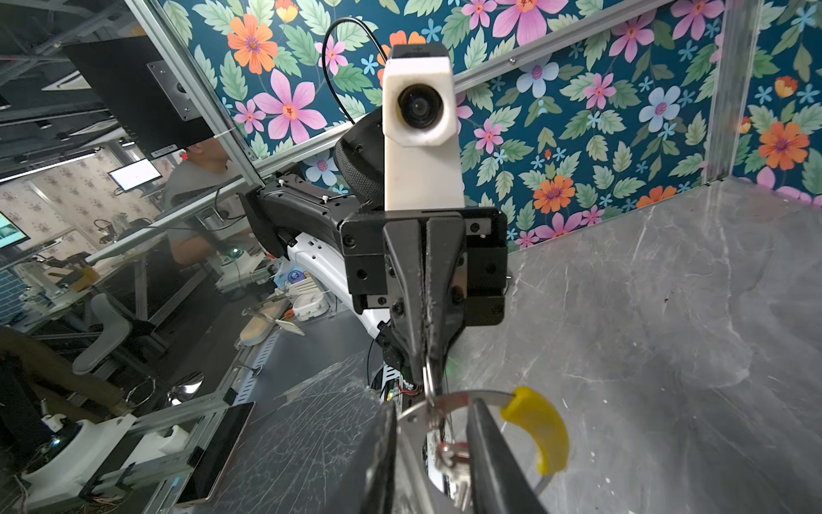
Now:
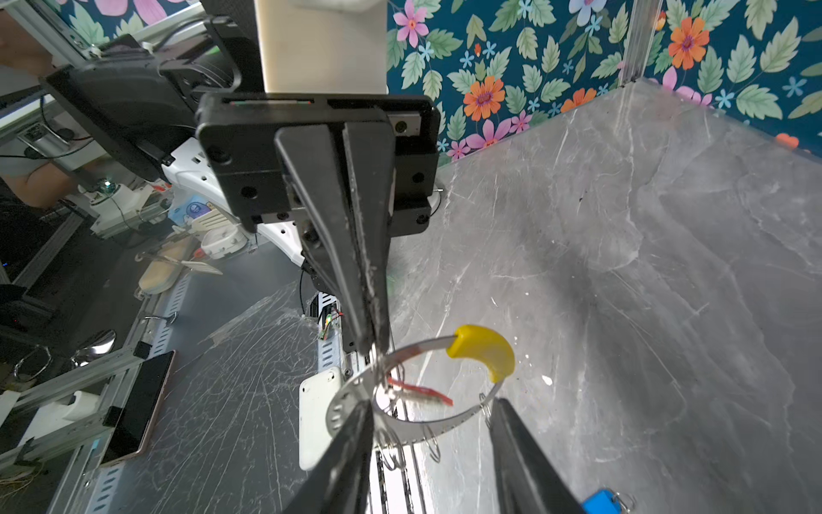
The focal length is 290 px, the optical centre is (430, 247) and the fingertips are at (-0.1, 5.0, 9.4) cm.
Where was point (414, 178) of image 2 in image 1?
[487, 269]
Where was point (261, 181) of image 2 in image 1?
[371, 265]
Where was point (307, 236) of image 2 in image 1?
[395, 308]
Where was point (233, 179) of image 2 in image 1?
[354, 261]
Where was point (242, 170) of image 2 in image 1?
[360, 253]
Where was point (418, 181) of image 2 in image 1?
[491, 272]
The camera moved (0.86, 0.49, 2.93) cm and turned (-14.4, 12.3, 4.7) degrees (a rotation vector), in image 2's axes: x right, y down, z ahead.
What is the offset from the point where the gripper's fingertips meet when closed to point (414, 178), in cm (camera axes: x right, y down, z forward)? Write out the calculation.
In image 1: (487, 269)
Lens distortion: small, but non-square pixels can throw off triangulation
Depth ≈ 16.1 cm
Right of the camera ≈ -0.9 cm
Down from the camera ≈ -3.6 cm
Offset = (right, down, depth) - fingertips = (-0.9, -3.6, 16.1) - (-0.1, 5.0, 9.4) = (-0.8, -8.6, 6.7) cm
Between the fingers? no
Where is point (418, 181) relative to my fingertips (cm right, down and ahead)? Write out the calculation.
In image 1: (491, 272)
Lens distortion: small, but non-square pixels can throw off triangulation
Depth ≈ 16.1 cm
Right of the camera ≈ -0.6 cm
Down from the camera ≈ -3.5 cm
Offset = (right, down, depth) - fingertips = (-0.6, -3.5, 16.1) - (-0.1, 5.0, 9.4) = (-0.5, -8.5, 6.7) cm
Between the fingers? no
